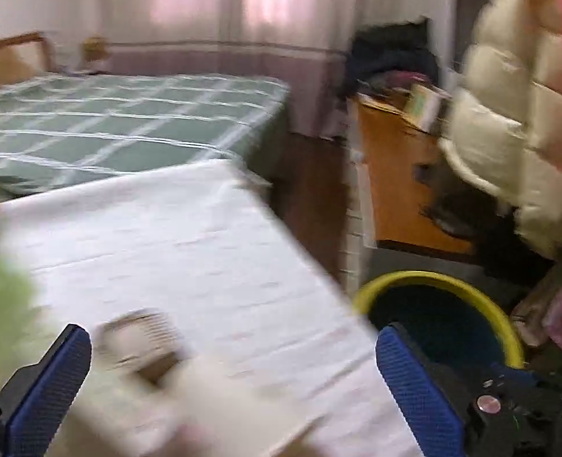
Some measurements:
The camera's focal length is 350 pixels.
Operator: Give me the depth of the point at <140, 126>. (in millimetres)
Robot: The camera is separated from the point at <140, 126> by 1287 mm.
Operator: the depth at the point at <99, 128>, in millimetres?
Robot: In this image, the depth of the point at <99, 128> is roughly 1273 mm.
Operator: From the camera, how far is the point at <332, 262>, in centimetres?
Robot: The estimated depth of the point at <332, 262> from the camera is 171.9 cm.
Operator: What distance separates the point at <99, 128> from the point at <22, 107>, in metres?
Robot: The Euclidean distance from the point at <99, 128> to the point at <22, 107> measures 0.935 m.
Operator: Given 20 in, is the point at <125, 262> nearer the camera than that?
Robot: yes
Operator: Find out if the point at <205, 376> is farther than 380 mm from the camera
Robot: no
